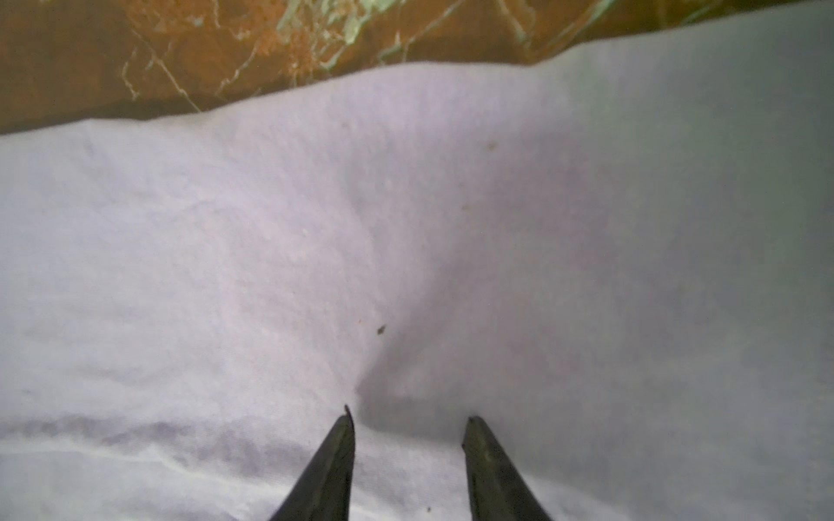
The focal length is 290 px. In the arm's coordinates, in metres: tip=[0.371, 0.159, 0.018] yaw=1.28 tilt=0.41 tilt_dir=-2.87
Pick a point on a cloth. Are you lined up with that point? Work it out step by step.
Cloth: at (571, 219)
Where the gripper would land: (408, 413)
Gap right in the image ≈ 0.048 m
Gap up in the image ≈ 0.061 m
Image right, in the arm's axes = (cos(yaw), sin(yaw)) = (cos(1.28), sin(1.28)) = (0.287, 0.958)
Image up, in the arm's axes = (-sin(yaw), cos(yaw)) = (-0.958, 0.287)
Move = gap right × image right + gap up × image up = 0.048 × (0.287, 0.958) + 0.061 × (-0.958, 0.287) = (-0.045, 0.063) m
Target = tip + move = (0.371, 0.159) + (-0.045, 0.063) = (0.326, 0.222) m
Distance to move = √((-0.045)² + 0.063²) = 0.077 m
Lined up (within 0.02 m)? 0.077 ≥ 0.02, so no
